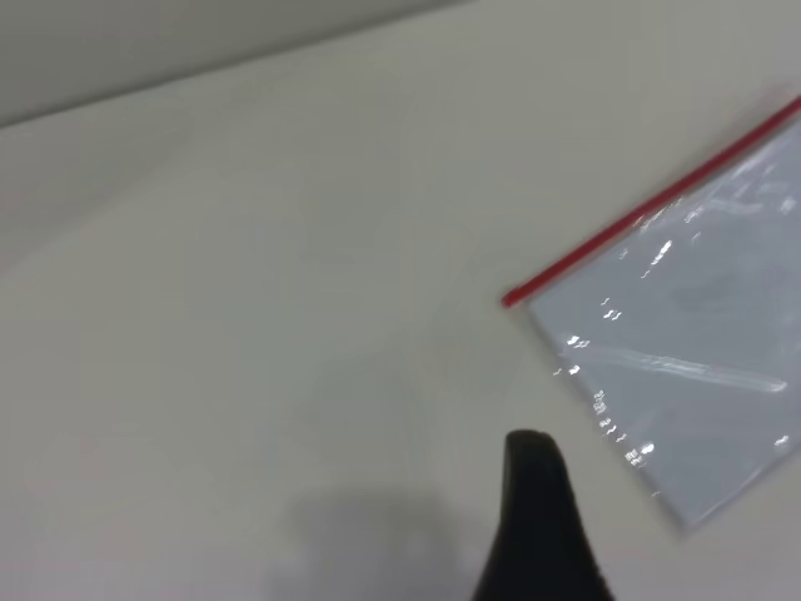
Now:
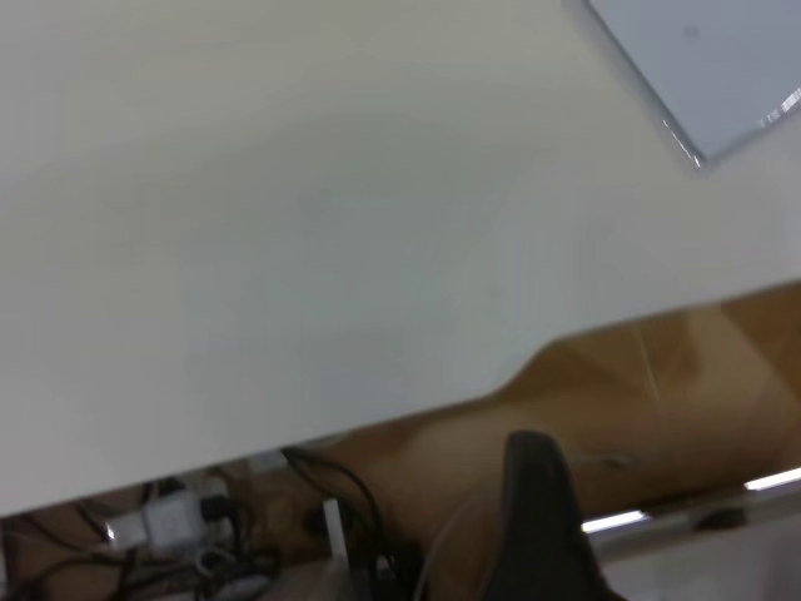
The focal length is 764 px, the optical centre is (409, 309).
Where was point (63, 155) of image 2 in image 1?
[171, 543]
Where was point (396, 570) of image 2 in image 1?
out of view
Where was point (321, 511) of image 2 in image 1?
out of view
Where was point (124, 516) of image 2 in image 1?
out of view
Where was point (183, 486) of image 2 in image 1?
out of view
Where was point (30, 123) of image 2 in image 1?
[144, 516]
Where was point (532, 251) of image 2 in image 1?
out of view
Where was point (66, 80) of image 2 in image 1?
[171, 477]
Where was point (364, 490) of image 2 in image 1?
out of view
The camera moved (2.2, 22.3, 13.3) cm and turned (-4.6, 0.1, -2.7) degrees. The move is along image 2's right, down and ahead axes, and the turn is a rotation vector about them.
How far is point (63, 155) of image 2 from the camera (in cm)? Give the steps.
Same point in image 1: (171, 543)
Lens distortion: small
With the camera's turn undone = (171, 543) rotated by (4.6, -0.1, 2.7) degrees = (165, 466)
Shift in y = 466 − 155 = 311 px
Pixels from centre = 466 − 309 = 157 px
Depth = (focal length × move down − pixels from centre × move ahead) / shift = (764 × 22.3 − 157 × 13.3) / 311 = (17037.2 − 2088.1) / 311 = 14949.1 / 311 = 48.1 cm
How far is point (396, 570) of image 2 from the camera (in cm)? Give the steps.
Same point in image 1: out of view, so can't triangulate
Depth ≈ 149.5 cm
